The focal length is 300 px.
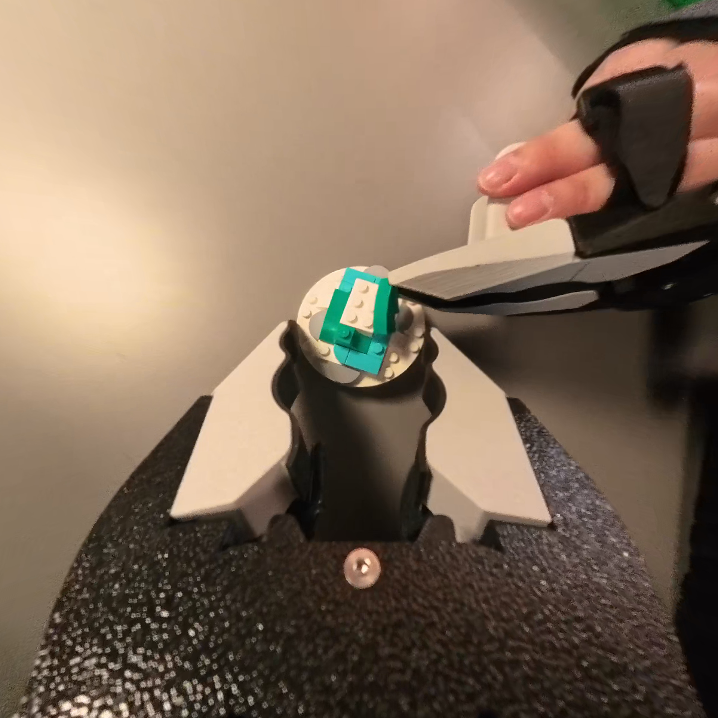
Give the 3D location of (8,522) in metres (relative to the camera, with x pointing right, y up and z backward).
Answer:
(-0.131, -0.061, -0.113)

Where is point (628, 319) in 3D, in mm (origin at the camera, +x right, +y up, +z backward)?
(181, 26, -202)

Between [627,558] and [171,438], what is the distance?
10.1 cm

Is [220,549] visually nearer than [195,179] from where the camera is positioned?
Yes

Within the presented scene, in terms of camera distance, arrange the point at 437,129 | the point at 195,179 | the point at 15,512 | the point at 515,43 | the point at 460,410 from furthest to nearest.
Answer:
the point at 515,43 → the point at 437,129 → the point at 195,179 → the point at 15,512 → the point at 460,410

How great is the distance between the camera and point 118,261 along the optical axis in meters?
0.144

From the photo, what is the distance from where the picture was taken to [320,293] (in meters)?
0.153

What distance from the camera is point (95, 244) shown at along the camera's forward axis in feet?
0.470

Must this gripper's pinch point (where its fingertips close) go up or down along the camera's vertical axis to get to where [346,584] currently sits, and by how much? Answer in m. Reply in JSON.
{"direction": "down", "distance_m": 0.051}

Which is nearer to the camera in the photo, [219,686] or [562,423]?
[219,686]

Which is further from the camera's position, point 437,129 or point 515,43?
point 515,43

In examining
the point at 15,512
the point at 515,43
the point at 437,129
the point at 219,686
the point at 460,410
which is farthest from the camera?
the point at 515,43

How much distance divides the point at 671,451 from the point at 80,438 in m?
0.312

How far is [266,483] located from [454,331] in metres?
0.137

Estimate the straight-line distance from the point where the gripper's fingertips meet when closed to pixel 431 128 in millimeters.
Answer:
161

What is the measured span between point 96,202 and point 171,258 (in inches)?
1.79

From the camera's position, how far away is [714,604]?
0.152 meters

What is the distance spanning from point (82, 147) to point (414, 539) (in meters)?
0.255

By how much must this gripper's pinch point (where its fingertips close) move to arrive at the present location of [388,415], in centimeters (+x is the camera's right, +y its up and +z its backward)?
(1.5, -4.4, -0.1)

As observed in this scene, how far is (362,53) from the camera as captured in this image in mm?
210

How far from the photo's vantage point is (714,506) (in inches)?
6.59

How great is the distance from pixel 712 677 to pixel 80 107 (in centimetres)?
42.7

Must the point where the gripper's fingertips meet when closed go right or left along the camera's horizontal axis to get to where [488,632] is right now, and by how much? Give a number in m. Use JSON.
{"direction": "right", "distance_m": 0.018}

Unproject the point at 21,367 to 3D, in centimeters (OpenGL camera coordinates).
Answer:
(-14.0, -0.4, -12.5)

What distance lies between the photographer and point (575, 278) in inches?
4.50

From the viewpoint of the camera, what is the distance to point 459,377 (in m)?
0.100

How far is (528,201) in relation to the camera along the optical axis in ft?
0.348
